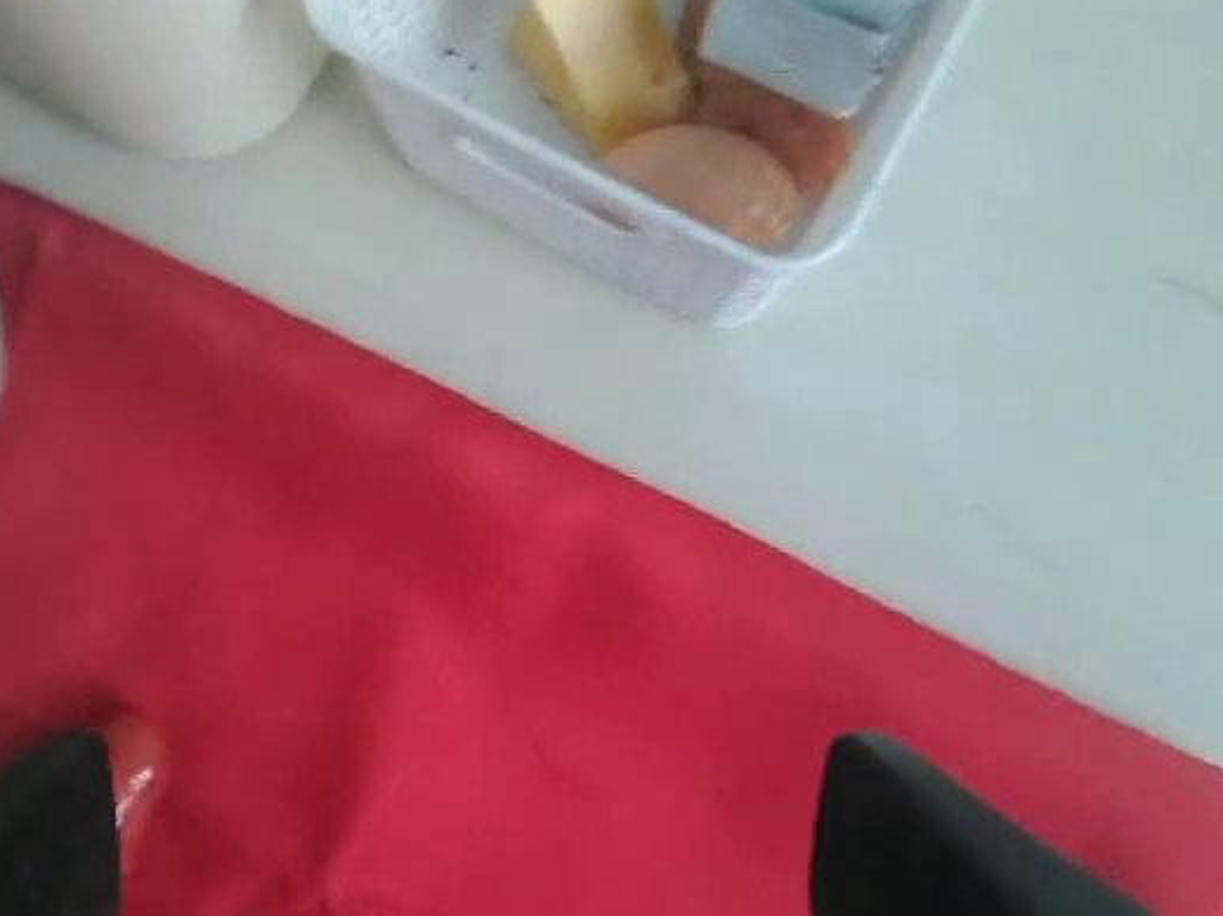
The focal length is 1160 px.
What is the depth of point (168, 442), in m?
0.36
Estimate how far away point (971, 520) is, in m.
0.34
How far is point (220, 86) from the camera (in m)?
0.33
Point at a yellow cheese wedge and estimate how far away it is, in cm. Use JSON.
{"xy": [591, 36], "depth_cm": 33.5}
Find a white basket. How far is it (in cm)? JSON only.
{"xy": [423, 31], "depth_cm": 35.6}
